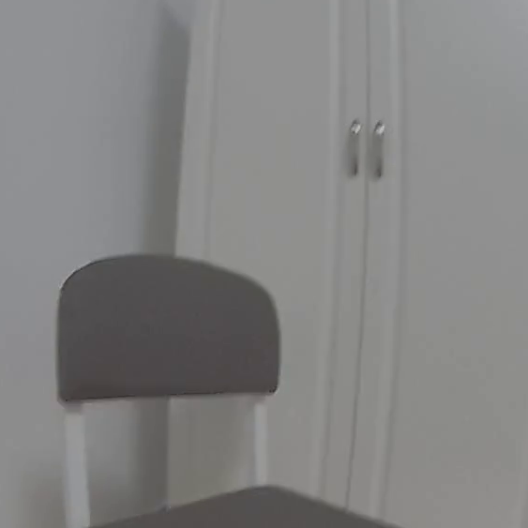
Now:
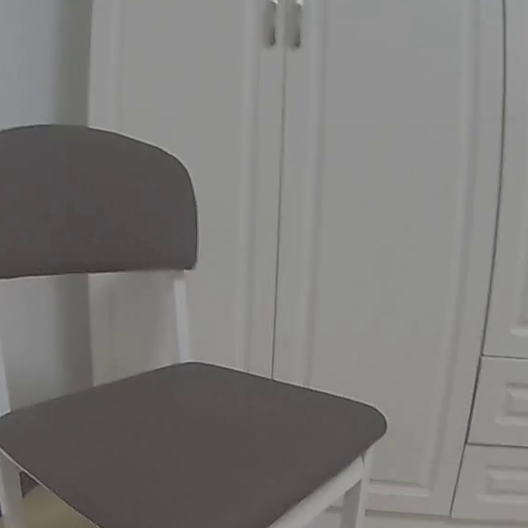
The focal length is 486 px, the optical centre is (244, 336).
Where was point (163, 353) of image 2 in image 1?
[239, 473]
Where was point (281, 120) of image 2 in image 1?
[364, 249]
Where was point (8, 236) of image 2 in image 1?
[98, 362]
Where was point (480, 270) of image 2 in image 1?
out of view
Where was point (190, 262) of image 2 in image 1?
[272, 387]
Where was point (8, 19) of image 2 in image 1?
[105, 139]
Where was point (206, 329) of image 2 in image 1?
[284, 453]
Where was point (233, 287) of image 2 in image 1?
[312, 411]
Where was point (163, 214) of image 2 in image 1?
[247, 343]
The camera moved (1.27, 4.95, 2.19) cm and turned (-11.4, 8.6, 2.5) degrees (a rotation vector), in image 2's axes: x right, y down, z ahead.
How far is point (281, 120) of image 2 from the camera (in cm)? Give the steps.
Same point in image 1: (364, 249)
Lens distortion: too large to triangulate
Depth by eye ~ 84.1 cm
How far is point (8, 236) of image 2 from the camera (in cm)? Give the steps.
Same point in image 1: (98, 362)
Lens distortion: too large to triangulate
Depth by eye ~ 55.0 cm
